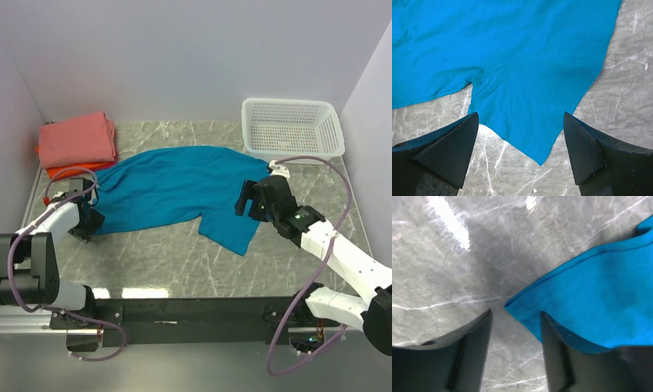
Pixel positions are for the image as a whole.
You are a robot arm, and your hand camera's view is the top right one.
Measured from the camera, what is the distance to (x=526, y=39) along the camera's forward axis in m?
0.265

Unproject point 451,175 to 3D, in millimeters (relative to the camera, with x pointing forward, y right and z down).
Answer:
(96, -45, 47)

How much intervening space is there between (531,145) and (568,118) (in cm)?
16.0

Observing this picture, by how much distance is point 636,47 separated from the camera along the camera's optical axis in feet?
0.718

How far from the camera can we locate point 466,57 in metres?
0.303

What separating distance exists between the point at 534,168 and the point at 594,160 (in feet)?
0.718

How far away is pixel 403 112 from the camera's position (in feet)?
1.215

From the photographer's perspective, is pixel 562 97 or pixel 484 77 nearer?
pixel 562 97

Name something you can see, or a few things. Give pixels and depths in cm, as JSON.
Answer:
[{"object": "sleeve", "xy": [527, 122], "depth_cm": 27.5}]

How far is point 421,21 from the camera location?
33.2 centimetres

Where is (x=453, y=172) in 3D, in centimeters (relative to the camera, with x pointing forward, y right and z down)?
(9.9, -4.5, 4.6)

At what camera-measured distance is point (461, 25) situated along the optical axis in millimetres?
303

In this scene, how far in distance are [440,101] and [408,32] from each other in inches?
6.63

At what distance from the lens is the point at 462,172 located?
112 mm

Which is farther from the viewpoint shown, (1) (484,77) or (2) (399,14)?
(2) (399,14)

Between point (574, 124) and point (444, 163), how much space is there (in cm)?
8.6

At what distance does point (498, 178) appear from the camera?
30.2 cm

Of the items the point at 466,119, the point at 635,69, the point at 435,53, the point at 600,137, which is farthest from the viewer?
the point at 435,53
